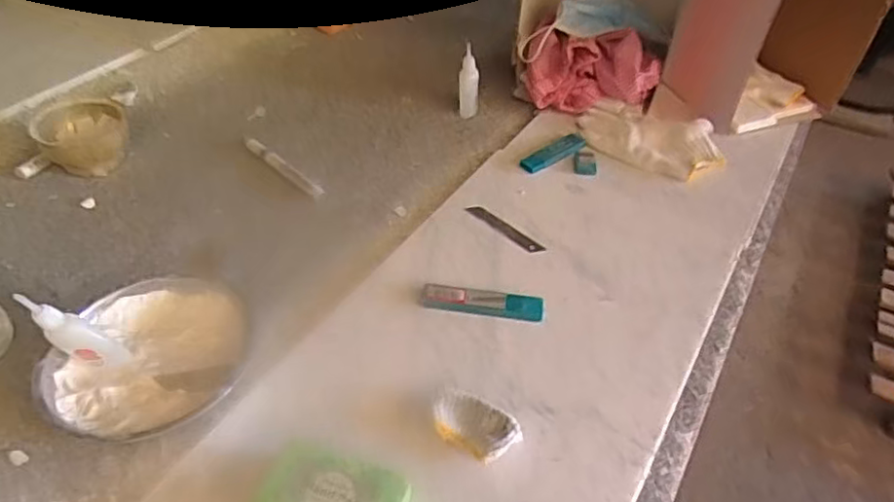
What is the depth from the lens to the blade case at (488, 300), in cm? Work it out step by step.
Edge pixels: (418, 294), (544, 310)
Physical span across the line of sight ≈ 11.9 cm
Span in the image = √((544 - 418)² + (310 - 294)²) = 127 px
Focal length ≈ 640 px
Distance = focal length × physical span / span in the image = 640 × 11.9 / 127 = 60.0 cm
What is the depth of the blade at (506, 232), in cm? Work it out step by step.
Edge pixels: (469, 206), (540, 252)
Physical span across the line of sight ≈ 9.0 cm
Span in the image = √((540 - 469)² + (252 - 206)²) = 85 px
Distance = focal length × physical span / span in the image = 640 × 9.0 / 85 = 67.8 cm
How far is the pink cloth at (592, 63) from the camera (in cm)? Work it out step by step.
Edge pixels: (524, 67), (660, 75)
Physical span across the line of sight ≈ 18.1 cm
Span in the image = √((660 - 524)² + (75 - 67)²) = 136 px
Distance = focal length × physical span / span in the image = 640 × 18.1 / 136 = 85.2 cm
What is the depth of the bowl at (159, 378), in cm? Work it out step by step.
Edge pixels: (42, 403), (246, 310)
Physical span across the line of sight ≈ 18.2 cm
Span in the image = √((246 - 42)² + (403 - 310)²) = 224 px
Distance = focal length × physical span / span in the image = 640 × 18.2 / 224 = 52.0 cm
